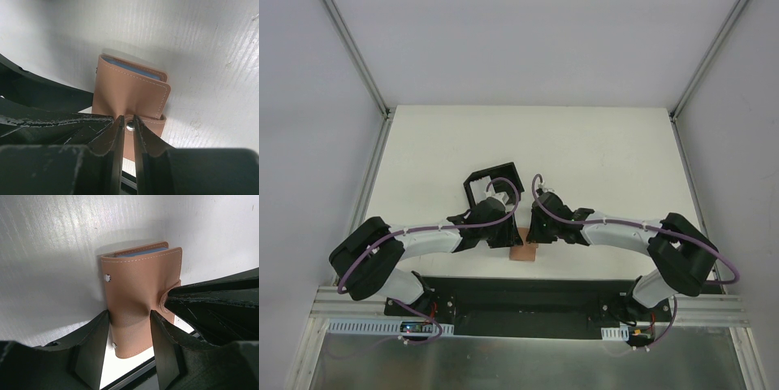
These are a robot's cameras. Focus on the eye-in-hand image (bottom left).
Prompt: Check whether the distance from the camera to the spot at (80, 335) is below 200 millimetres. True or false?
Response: True.

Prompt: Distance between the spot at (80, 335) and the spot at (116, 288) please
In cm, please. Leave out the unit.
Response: 5.3

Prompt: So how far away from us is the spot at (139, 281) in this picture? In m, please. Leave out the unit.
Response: 0.132

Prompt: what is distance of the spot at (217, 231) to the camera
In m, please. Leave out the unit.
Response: 0.194

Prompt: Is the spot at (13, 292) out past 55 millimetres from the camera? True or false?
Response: True.

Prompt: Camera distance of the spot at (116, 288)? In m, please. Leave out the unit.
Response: 0.130

